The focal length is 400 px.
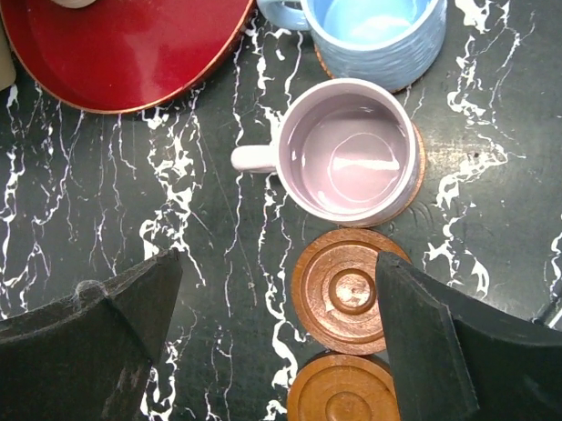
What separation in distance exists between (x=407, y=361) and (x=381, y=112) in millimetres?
240

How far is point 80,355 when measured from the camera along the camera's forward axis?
0.265ft

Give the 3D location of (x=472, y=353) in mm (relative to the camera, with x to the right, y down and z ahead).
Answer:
(34, 26, 69)

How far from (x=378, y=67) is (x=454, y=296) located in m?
0.211

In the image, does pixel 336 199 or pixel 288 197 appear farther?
pixel 288 197

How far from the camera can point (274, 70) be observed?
361 mm

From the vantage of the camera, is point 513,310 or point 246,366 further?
point 246,366

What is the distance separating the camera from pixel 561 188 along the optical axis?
29.3 cm

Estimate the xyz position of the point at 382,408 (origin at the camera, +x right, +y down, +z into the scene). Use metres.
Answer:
(0.086, 0.169, 0.330)

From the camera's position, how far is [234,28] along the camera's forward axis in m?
0.366

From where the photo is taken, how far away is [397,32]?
12.67 inches

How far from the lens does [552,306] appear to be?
29.7 centimetres

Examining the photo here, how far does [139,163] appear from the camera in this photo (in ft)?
1.339

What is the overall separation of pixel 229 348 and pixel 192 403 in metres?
0.073

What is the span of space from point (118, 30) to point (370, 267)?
0.344 metres

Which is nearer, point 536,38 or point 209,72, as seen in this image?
point 536,38

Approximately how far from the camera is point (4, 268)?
0.469 meters

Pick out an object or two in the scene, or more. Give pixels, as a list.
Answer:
- wooden coaster [421,159]
